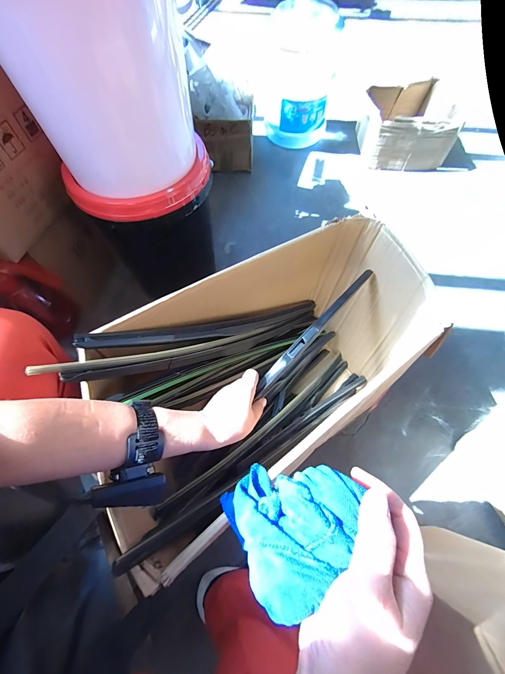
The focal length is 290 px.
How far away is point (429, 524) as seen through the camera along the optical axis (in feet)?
1.984

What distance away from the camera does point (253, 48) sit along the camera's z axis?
3.410 feet

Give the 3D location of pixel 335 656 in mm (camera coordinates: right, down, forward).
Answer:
(43, 166, 149)

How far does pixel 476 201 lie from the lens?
1037 millimetres

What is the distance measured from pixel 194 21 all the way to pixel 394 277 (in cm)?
217.5

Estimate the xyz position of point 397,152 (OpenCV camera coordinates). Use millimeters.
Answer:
(540, -685, 1068)

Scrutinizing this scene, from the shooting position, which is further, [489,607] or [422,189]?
[422,189]

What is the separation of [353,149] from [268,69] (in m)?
0.453

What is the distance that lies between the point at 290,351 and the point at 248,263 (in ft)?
0.529

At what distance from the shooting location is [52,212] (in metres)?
0.632

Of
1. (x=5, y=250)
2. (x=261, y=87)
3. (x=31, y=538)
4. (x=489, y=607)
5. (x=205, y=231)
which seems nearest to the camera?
(x=489, y=607)

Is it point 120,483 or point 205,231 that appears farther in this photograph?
point 205,231

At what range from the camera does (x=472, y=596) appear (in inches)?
10.88

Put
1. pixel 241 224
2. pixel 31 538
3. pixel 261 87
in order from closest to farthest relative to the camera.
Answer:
1. pixel 31 538
2. pixel 241 224
3. pixel 261 87

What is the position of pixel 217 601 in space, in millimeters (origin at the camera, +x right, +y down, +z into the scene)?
(-55, 412, 449)

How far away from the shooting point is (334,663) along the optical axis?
0.148 meters

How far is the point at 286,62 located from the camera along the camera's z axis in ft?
3.416

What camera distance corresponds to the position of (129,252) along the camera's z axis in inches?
31.73

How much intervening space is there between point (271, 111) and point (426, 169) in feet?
2.209

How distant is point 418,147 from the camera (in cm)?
105.9

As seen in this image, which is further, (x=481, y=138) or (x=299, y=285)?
(x=481, y=138)

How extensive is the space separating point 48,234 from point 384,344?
2.556 feet

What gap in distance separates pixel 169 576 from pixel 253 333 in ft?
1.300
